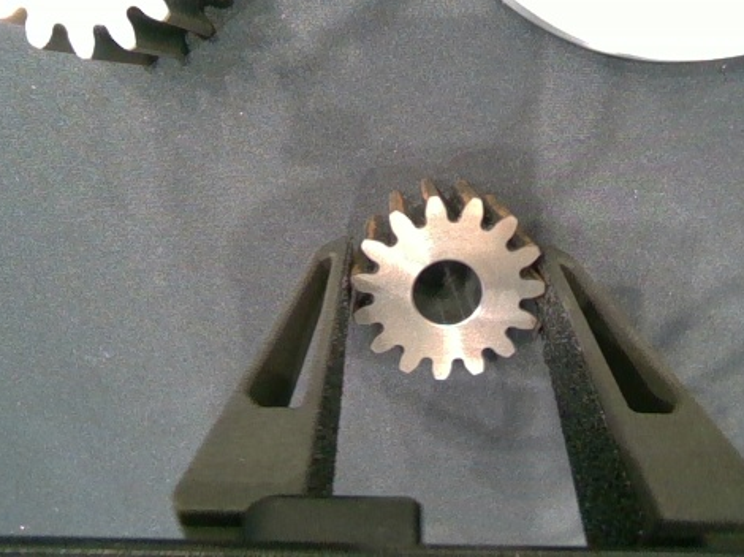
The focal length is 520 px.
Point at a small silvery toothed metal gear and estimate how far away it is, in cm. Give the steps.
Pixel: (447, 279)
Opposite edges: (389, 349), (504, 209)
Size in the image = √((504 − 389)² + (349 − 209)²) = 181 px
True size ≈ 4.1 cm
Depth = focal length × true size ÷ size in the image = 520 × 4.1 ÷ 181 = 11.8 cm
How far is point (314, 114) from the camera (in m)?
0.120
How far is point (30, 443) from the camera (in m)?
0.147
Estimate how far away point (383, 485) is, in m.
0.157
